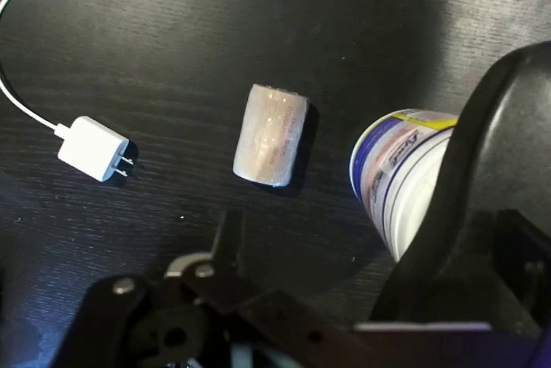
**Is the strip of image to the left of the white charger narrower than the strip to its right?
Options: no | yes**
yes

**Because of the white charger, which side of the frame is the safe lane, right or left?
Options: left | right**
right

